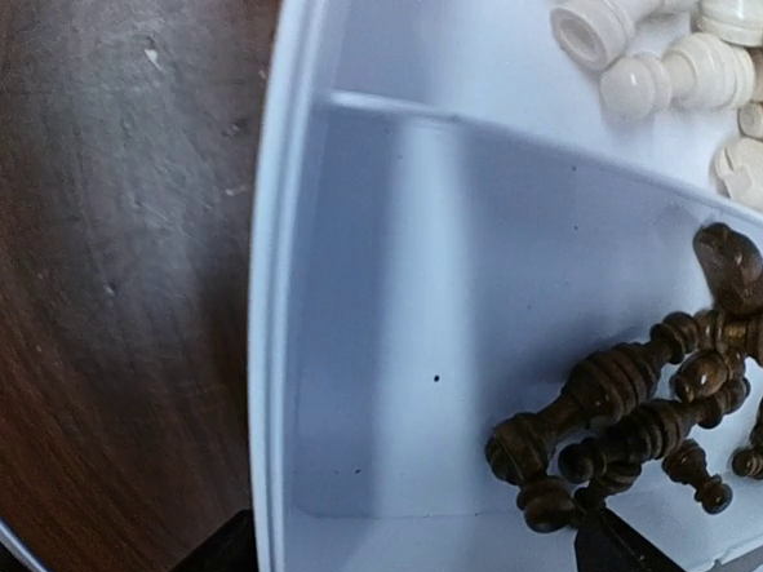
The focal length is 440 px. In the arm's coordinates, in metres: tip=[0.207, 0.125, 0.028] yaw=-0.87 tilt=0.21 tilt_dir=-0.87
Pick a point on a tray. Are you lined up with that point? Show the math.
Tray: pixel (387, 297)
Spot straight below the gripper: (411, 484)
Error right in the image ≈ -0.003 m
Error up in the image ≈ 0.054 m
Image right, in the arm's axes = (cos(yaw), sin(yaw)) = (cos(-0.87), sin(-0.87)) = (0.645, -0.764)
Image up, in the arm's axes = (-sin(yaw), cos(yaw)) = (0.764, 0.645)
Move = error right × image right + error up × image up = -0.003 × (0.645, -0.764) + 0.054 × (0.764, 0.645) = (0.039, 0.037) m
New position = tip + move = (0.207, 0.125) + (0.039, 0.037) = (0.246, 0.162) m
Length of the move = √(0.039² + 0.037²) = 0.054 m
Lined up (within 0.02 m)? 0.054 ≥ 0.02, so no
